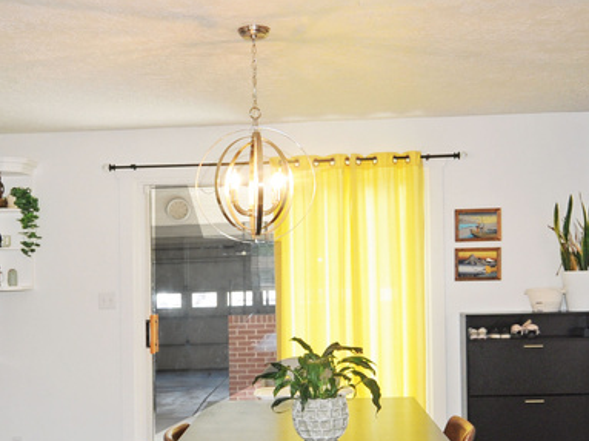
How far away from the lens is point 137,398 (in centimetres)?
572

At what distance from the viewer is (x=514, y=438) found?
5.30 metres

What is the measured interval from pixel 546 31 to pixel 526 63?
0.57 metres

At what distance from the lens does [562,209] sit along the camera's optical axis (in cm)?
566

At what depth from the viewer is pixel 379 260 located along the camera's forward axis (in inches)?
222

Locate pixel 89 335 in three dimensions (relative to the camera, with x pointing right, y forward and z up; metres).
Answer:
(-1.40, 5.75, -0.79)

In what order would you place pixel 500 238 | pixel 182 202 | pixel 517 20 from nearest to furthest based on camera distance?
pixel 517 20 < pixel 500 238 < pixel 182 202

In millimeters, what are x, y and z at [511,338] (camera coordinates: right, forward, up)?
(1352, 5295, -747)

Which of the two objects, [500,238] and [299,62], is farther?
[500,238]

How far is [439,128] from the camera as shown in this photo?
18.8 feet

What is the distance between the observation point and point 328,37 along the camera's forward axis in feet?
12.3

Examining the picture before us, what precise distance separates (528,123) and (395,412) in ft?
8.34

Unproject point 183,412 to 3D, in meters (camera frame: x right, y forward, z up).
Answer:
(-1.07, 8.09, -1.86)

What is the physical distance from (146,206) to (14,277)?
3.29 feet

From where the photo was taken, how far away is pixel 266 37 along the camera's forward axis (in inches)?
146

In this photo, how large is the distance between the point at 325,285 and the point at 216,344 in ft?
14.1

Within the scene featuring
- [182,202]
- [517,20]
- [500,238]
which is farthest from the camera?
[182,202]

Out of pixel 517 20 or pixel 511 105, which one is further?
pixel 511 105

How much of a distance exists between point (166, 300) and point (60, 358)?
356 centimetres

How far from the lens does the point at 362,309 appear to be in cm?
558

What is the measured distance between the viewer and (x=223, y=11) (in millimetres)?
3345

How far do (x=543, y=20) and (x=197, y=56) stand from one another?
1.52m
